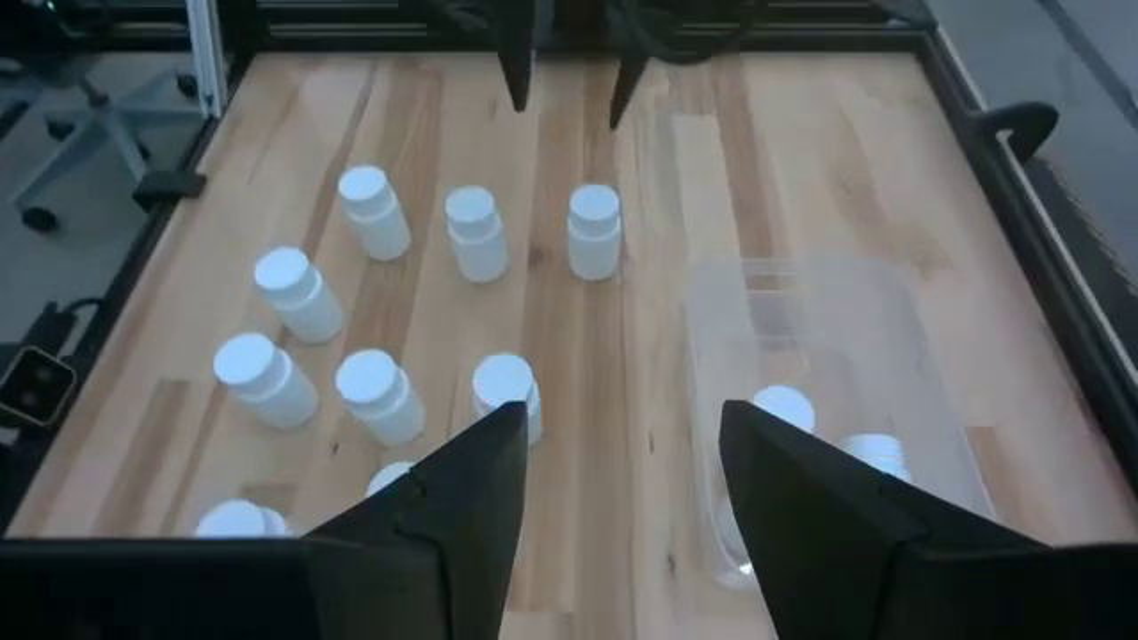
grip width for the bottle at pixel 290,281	3.8 centimeters
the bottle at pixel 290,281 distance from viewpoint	38.1 centimeters
